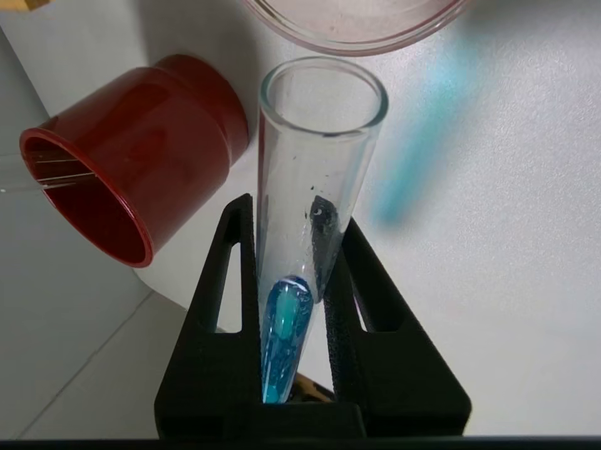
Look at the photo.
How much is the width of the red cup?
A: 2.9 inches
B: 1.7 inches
A
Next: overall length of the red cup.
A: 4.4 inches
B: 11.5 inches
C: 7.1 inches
A
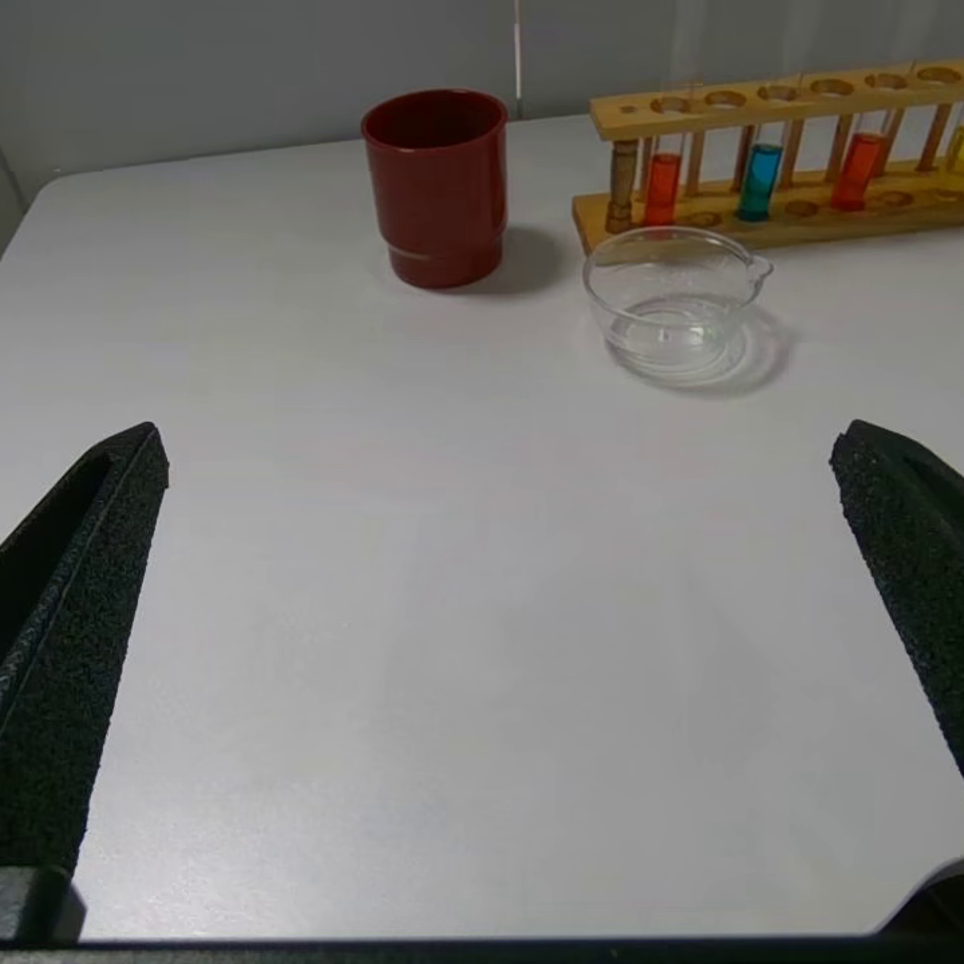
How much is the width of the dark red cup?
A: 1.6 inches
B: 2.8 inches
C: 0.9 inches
B
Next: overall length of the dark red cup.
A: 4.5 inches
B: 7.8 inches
A
